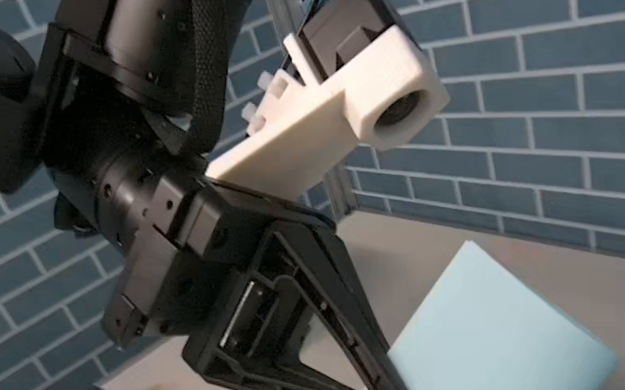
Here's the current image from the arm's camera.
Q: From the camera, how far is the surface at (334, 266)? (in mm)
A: 192mm.
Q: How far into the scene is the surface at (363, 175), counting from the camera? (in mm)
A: 912mm.
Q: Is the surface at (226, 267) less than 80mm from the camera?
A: Nope.
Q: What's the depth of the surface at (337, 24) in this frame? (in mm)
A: 219mm.
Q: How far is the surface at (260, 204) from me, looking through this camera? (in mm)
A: 195mm.
